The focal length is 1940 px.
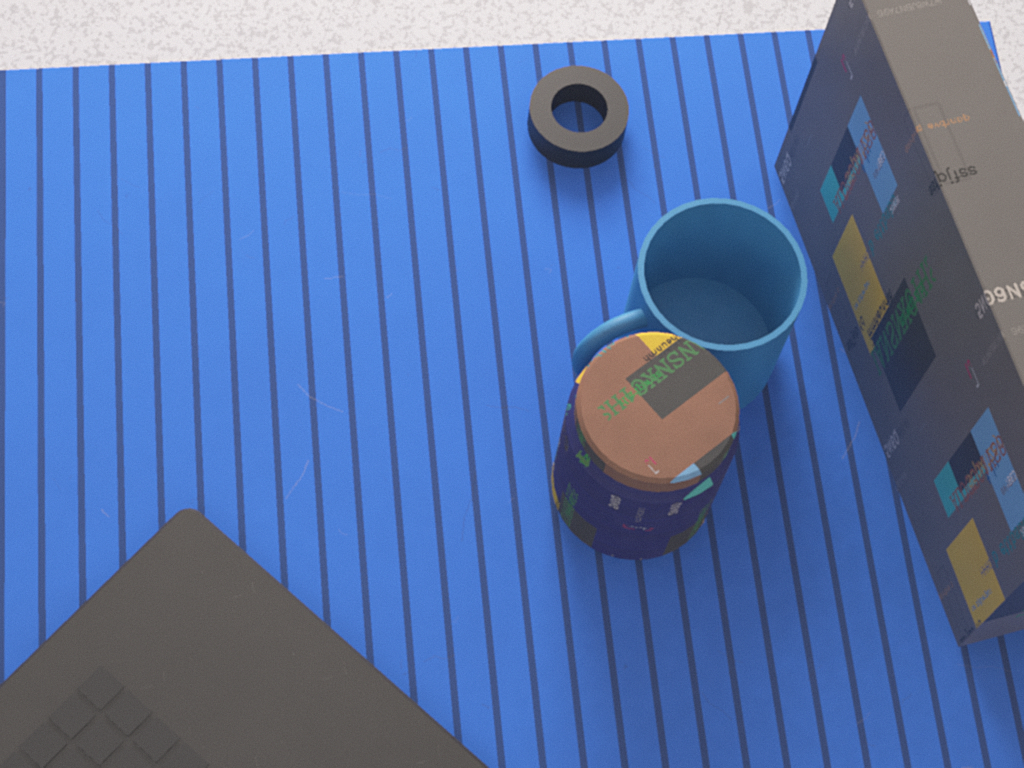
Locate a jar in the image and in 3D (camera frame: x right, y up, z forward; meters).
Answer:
(645, 445), at (0.062, -0.029, 0.905)

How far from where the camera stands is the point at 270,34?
1.886 m

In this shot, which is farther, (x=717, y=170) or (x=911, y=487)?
(x=717, y=170)

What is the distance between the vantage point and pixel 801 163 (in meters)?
1.052

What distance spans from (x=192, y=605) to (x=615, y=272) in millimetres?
294

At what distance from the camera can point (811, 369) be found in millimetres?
1049

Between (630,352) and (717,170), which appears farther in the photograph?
(717,170)

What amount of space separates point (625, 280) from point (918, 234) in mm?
196

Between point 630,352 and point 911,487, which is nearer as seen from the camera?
point 630,352

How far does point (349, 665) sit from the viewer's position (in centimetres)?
95.4

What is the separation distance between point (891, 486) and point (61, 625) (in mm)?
433

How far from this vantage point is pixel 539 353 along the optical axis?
104.2 centimetres

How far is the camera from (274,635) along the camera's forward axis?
3.143 feet

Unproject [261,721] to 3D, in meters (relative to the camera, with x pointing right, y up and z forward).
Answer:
(-0.122, -0.164, 0.940)

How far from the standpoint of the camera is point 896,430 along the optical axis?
3.296 feet

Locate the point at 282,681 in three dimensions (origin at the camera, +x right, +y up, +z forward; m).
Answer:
(-0.112, -0.146, 0.949)

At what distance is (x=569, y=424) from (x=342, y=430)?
0.147 metres

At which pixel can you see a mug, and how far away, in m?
[714,289], 1.060 m

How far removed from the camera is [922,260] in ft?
3.015
